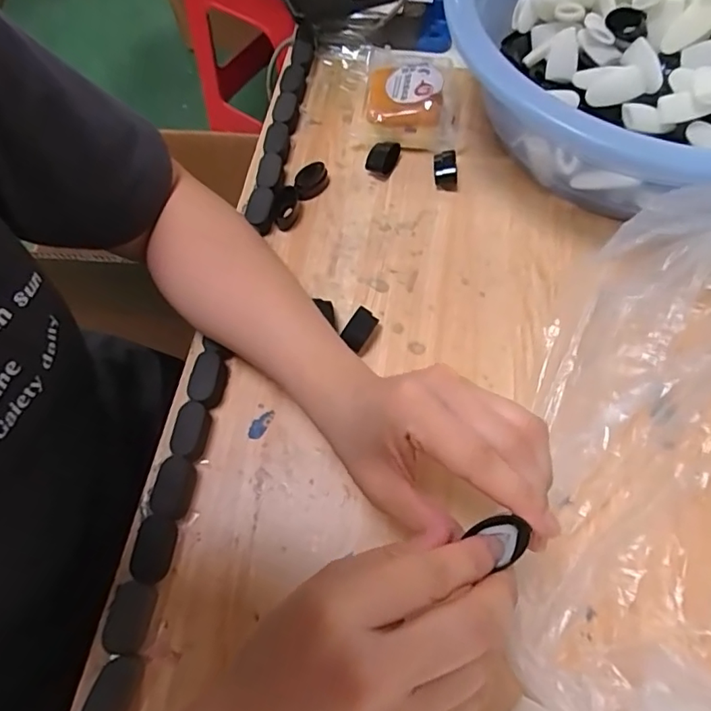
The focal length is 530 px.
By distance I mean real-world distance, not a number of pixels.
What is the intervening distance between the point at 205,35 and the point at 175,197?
96.7 centimetres

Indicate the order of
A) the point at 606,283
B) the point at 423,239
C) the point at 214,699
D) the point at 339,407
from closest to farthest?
the point at 214,699, the point at 339,407, the point at 606,283, the point at 423,239

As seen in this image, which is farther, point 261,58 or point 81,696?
point 261,58

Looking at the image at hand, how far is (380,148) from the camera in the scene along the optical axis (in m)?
0.454

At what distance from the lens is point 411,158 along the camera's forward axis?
47.1 cm

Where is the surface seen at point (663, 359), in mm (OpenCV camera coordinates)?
(197, 3, 339)

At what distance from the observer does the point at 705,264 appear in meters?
0.346

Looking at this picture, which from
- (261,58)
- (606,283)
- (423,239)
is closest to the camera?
(606,283)

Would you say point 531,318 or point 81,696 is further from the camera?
point 531,318

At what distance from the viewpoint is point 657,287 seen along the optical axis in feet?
1.152

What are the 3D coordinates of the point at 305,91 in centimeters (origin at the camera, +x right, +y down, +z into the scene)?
(-4.8, -25.6, 51.4)

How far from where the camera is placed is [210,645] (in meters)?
0.306

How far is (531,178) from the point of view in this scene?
0.444 metres

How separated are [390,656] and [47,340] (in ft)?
0.841

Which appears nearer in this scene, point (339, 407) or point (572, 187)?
point (339, 407)

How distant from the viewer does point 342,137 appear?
1.573ft

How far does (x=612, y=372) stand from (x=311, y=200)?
0.898 feet

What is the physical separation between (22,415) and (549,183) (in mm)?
401

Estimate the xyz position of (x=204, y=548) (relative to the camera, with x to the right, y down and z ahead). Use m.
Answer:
(-0.094, 0.120, 0.331)

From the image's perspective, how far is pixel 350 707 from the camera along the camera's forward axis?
174 millimetres

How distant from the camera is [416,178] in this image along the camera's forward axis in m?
0.460

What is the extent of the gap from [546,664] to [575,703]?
0.020 meters

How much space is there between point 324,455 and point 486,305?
16.8 centimetres
